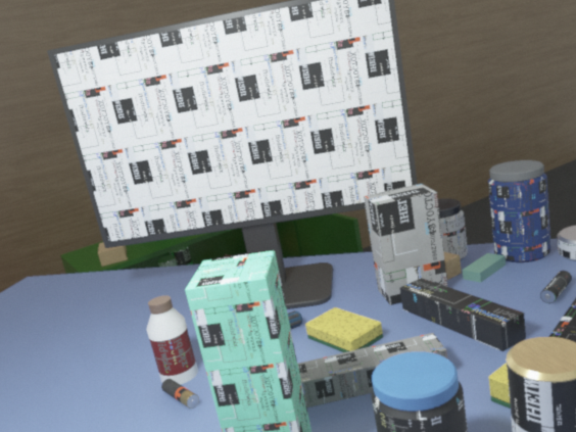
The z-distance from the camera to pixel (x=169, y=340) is 769 millimetres.
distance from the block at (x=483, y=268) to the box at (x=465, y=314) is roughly 191 millimetres
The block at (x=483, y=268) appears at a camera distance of 924 millimetres.
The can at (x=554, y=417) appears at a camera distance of 461 millimetres.
